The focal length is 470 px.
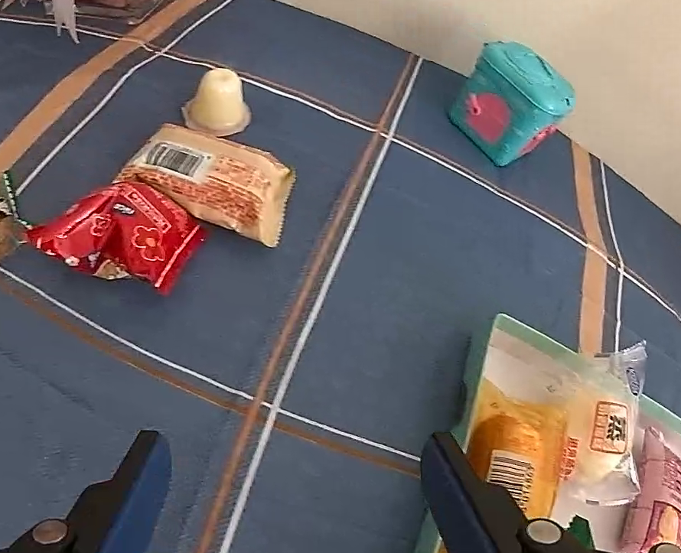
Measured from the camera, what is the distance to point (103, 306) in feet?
0.739

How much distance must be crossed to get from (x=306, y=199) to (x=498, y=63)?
0.650 feet

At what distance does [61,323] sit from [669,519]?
390 mm

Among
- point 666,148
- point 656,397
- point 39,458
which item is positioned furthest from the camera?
point 666,148

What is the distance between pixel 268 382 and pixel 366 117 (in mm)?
230

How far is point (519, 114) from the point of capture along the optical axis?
1.145 ft

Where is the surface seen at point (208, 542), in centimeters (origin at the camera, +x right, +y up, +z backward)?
(-5.8, -12.1, -18.4)

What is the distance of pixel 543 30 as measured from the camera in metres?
0.394

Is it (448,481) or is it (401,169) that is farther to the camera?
(401,169)

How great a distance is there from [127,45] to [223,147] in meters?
0.178

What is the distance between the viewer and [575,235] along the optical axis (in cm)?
37.8

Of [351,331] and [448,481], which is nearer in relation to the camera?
[448,481]

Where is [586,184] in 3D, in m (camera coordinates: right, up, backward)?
(0.256, 0.099, -0.437)

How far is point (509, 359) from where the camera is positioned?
10.89 inches

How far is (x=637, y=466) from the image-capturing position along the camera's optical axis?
10.71 inches

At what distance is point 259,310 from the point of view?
0.254m

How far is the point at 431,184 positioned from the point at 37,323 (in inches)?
11.00

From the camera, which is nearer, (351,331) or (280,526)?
(280,526)

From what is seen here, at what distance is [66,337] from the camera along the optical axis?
0.210m

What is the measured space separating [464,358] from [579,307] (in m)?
0.129

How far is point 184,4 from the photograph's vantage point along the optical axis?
392 mm

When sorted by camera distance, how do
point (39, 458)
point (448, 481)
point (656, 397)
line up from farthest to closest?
point (656, 397) > point (39, 458) > point (448, 481)

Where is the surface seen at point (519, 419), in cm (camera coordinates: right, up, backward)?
(9.3, -7.0, -22.0)
